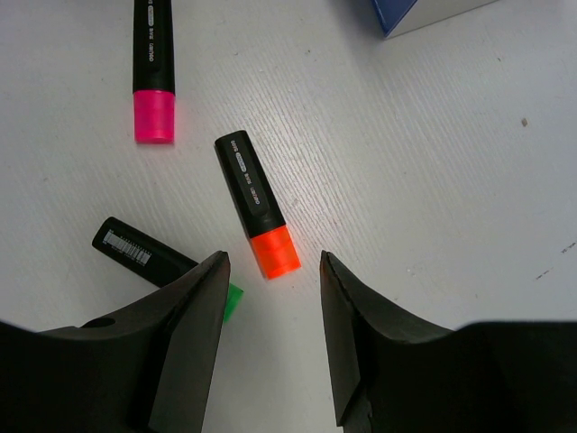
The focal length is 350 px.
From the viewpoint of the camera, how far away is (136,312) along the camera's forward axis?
0.273 feet

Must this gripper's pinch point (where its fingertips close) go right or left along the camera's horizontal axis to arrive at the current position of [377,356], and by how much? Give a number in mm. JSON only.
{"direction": "right", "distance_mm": 21}

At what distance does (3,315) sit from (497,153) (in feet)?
1.26

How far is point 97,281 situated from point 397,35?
0.29m

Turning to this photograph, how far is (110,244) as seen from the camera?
23.3 centimetres

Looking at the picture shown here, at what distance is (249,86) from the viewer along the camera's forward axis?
0.844 feet

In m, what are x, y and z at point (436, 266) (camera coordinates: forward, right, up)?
(0.278, 0.117, -0.035)

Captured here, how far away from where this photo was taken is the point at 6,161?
23.5 centimetres

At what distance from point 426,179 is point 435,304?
0.10m

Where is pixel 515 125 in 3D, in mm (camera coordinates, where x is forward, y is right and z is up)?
(288, 186, 79)

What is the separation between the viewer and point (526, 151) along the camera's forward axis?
28.9 centimetres

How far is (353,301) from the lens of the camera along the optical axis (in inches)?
3.63

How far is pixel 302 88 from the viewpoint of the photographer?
0.26 metres

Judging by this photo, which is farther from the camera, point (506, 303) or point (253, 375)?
point (506, 303)

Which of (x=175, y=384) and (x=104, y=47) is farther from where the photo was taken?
(x=104, y=47)

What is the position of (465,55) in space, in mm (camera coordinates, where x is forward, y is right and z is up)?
(281, 142, 134)

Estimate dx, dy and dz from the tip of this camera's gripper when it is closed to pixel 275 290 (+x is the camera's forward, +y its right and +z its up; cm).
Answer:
(11.1, -0.4, -3.3)

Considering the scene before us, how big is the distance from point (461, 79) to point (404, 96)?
0.05m

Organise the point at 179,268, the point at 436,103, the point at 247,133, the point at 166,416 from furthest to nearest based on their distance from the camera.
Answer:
the point at 436,103 > the point at 247,133 > the point at 179,268 > the point at 166,416

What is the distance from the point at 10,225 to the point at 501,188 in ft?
1.20

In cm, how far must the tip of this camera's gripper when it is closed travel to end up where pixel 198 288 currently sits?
5.1

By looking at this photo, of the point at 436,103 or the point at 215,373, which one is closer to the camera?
the point at 215,373

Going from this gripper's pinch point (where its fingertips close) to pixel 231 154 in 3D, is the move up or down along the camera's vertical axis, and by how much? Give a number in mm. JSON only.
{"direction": "up", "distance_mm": 63}

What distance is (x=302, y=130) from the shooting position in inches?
10.35

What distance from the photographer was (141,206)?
24.7cm

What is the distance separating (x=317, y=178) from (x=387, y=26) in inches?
4.95

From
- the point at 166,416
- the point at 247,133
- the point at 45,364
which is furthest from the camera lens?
the point at 247,133
